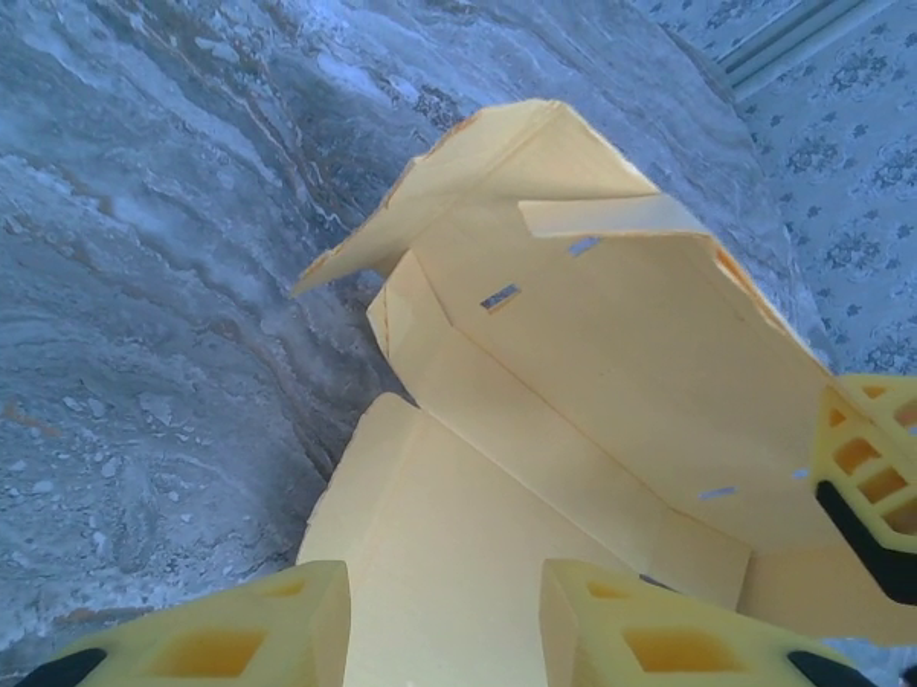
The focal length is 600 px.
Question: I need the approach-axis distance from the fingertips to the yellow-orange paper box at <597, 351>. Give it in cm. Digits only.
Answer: 14.3

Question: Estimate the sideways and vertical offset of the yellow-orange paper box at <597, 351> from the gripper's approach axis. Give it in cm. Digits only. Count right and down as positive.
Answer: 5.9, 2.2

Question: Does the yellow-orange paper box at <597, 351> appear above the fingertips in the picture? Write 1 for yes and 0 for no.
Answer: 1

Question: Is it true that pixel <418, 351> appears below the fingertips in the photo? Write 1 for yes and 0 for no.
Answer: 0

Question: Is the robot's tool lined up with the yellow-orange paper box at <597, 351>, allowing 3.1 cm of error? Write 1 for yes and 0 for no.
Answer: 0

